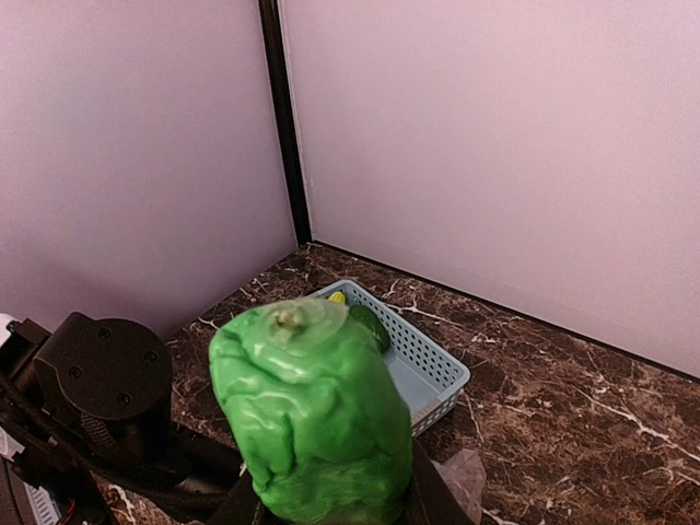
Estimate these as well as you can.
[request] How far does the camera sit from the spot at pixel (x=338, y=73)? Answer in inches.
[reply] It's about 27.2 in away.
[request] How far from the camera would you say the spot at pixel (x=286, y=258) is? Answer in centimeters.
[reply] Roughly 89.9 cm.
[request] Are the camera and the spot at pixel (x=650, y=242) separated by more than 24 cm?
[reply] Yes.
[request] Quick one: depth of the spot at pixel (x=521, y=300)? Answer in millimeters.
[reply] 664 mm or so.
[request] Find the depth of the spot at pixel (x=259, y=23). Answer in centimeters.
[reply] About 69.6 cm.
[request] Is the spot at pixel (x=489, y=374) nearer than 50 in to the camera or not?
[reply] Yes.
